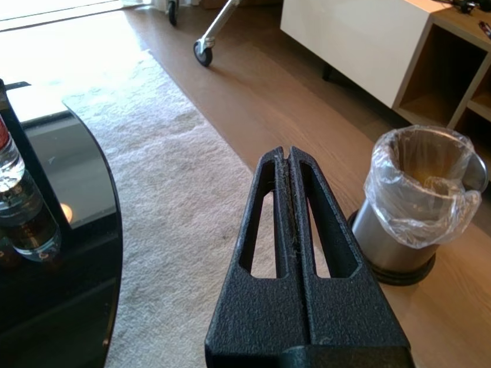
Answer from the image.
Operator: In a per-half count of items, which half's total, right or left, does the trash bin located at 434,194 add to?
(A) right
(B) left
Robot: (A) right
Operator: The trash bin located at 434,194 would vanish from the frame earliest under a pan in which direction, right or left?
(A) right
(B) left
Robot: (B) left
